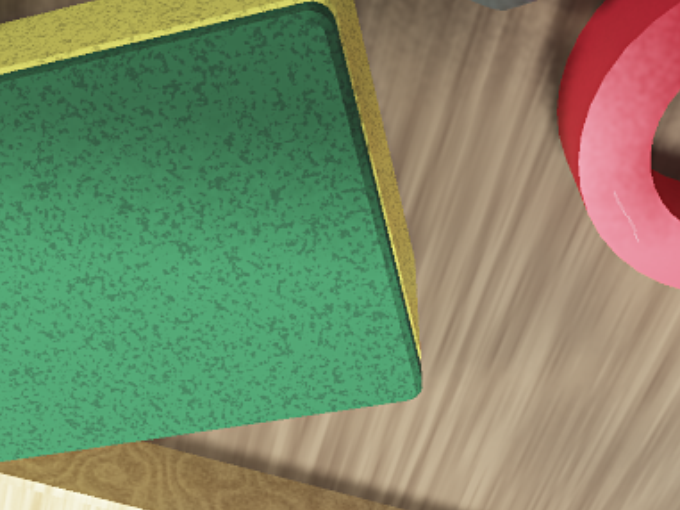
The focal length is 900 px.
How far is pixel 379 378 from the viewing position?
13.5cm

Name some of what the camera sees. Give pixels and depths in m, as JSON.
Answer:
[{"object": "sponge", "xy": [90, 225], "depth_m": 0.123}]

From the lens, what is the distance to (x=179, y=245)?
0.124 metres

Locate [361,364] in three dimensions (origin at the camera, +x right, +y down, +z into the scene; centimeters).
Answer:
(0.3, 1.6, 13.4)

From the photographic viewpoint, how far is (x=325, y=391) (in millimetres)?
136

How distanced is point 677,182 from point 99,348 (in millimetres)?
100

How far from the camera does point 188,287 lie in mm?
128

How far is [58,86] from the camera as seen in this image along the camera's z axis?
11.2 cm

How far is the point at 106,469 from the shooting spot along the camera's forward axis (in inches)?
7.30

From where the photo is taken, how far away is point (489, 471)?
0.640 ft

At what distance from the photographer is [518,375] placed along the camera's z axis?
0.594 feet

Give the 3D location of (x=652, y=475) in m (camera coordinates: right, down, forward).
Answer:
(0.065, 0.046, 0.194)
